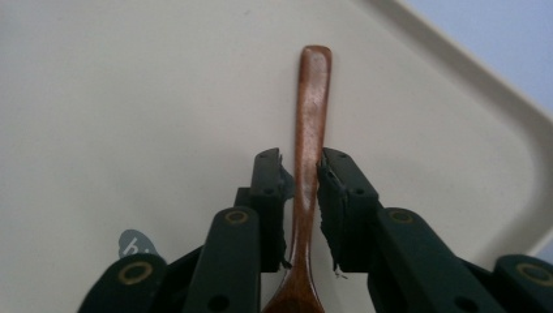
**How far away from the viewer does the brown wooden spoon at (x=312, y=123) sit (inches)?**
About 5 inches from the camera.

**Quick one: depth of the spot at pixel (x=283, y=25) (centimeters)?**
15 centimeters, roughly.

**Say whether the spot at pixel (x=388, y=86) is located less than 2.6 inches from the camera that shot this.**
No.

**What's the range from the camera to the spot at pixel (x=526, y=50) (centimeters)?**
Close to 14 centimeters.

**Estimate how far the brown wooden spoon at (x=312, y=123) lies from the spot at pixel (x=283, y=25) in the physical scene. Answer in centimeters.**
I'd say 6 centimeters.

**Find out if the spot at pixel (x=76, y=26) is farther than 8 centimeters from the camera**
Yes.

